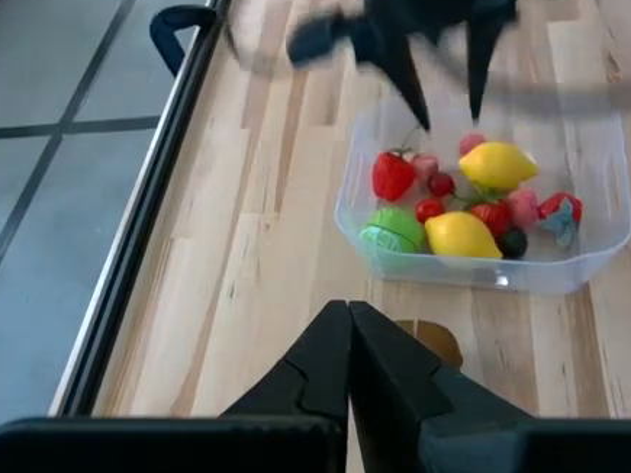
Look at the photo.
Question: Need the farther of the surface at (395,203) and the surface at (63,224) from the camera.
Answer: surface at (63,224)

Question: depth from camera for the surface at (35,145)
Give it in centimetres. Digits only.
Answer: 193.9

Question: Please determine whether the surface at (557,166) is closer to the camera than the surface at (218,102). Return a boolean.
Answer: True

Question: In the actual world, the surface at (35,145) is how far from the surface at (63,224) in centimetres? Digits only.
Answer: 49.2

Question: Could you estimate how far the surface at (290,218) is from the camera in centimetres? Digits only.
Answer: 45.4

Question: What distance separates the surface at (557,166) from the surface at (218,102) in centimetres? Digits only.
Answer: 37.7

